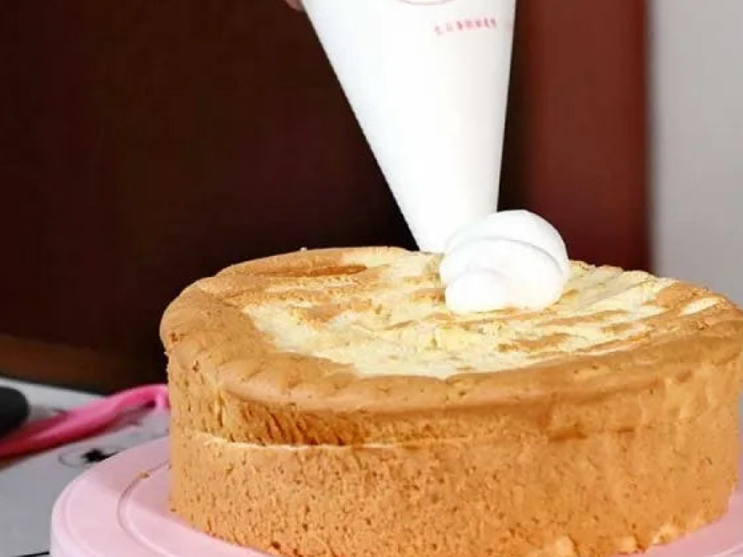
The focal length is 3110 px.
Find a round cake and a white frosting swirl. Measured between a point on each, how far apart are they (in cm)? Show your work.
Round cake: pixel (449, 416), depth ≈ 103.4 cm
White frosting swirl: pixel (505, 264), depth ≈ 113.2 cm
Difference in the image plane ≈ 5.6 cm
Depth difference = 113.2 − 103.4 = 9.8 cm
Distance = √(difference in the image plane² + depth difference²) = √(5.6² + 9.8²) = 11.3 cm
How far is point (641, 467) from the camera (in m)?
1.064
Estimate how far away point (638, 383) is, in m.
1.052
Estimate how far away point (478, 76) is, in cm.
122.1
